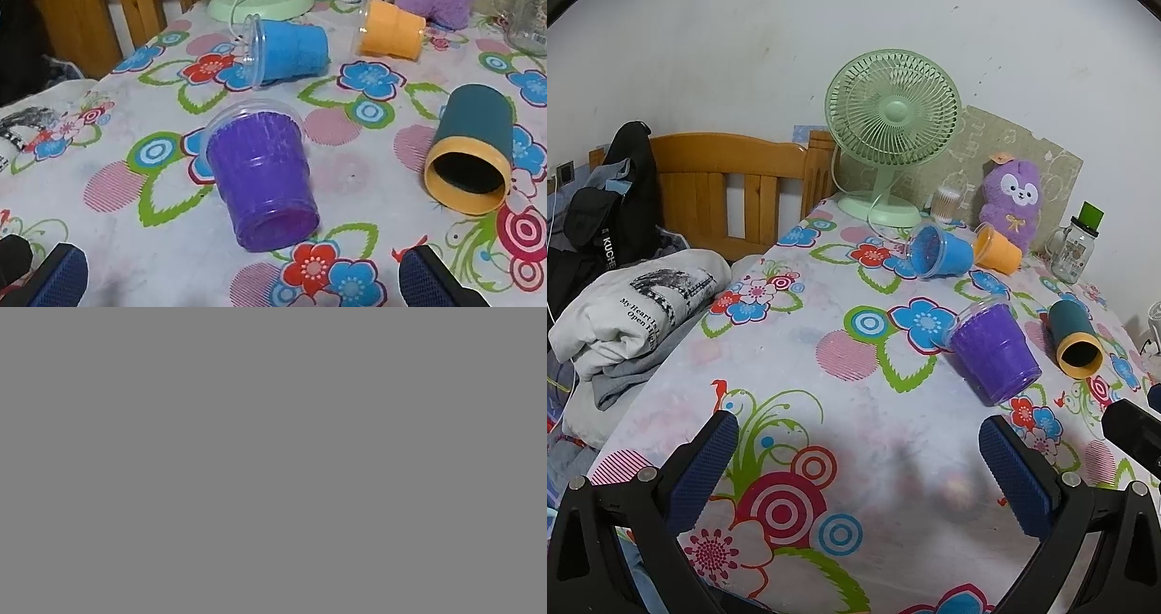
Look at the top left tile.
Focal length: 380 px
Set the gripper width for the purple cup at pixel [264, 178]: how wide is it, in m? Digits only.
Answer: 0.059
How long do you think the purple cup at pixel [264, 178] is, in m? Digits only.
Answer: 0.091
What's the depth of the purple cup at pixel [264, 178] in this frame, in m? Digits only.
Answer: 0.224
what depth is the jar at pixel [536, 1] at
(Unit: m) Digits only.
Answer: 0.362
